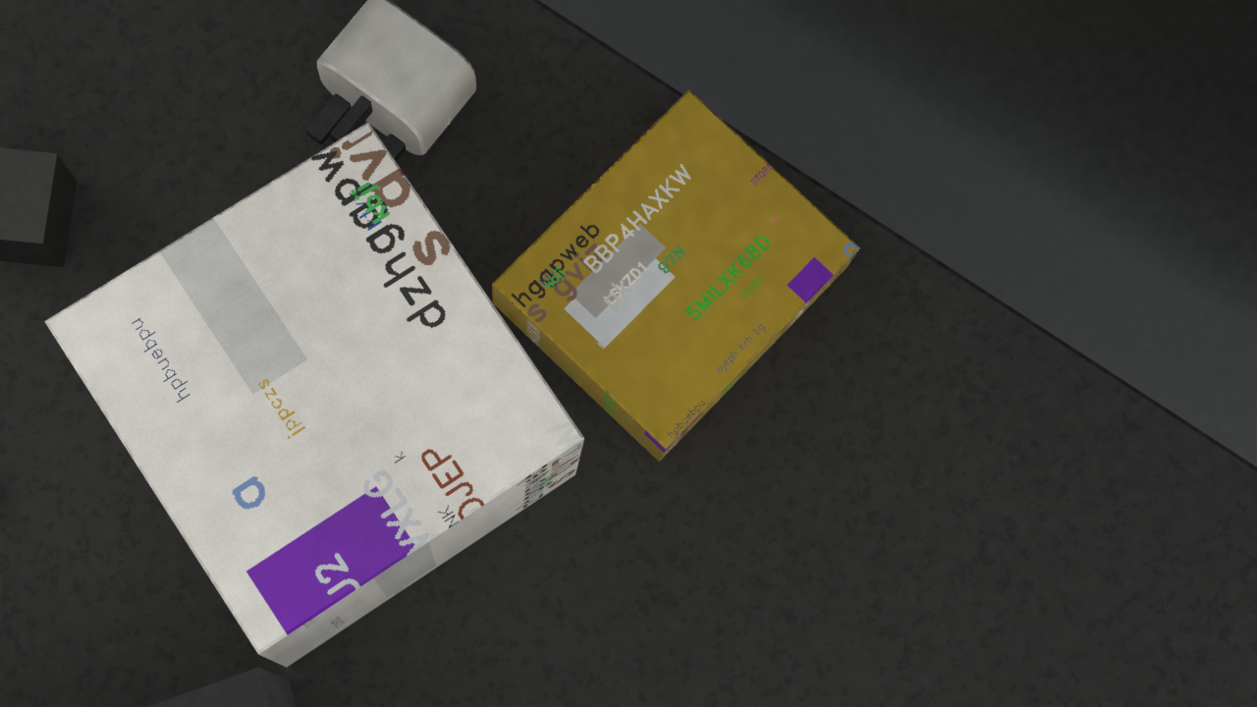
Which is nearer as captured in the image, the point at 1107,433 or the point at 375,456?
the point at 375,456

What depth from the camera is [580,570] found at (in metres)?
0.604

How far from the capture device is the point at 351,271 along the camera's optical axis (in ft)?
1.790

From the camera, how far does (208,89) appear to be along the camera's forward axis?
2.062 ft

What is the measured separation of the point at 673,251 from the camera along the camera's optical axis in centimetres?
59.9

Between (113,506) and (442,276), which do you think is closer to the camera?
(442,276)

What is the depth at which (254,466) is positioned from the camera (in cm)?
53.3

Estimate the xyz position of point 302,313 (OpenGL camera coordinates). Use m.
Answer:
(-0.091, 0.011, -0.542)

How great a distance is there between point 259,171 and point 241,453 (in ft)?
0.412

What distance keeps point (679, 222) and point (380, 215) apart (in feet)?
0.328

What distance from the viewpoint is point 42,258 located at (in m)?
0.604

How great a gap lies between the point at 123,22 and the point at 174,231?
7.3 cm

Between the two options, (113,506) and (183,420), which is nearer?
(183,420)

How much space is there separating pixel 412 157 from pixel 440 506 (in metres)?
0.143

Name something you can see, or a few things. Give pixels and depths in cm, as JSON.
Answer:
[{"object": "plug", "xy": [391, 81], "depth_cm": 59.9}]

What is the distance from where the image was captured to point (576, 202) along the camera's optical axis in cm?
60.0

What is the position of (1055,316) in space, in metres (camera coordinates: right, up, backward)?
(0.159, 0.014, -0.725)

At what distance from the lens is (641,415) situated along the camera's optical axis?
58.8cm
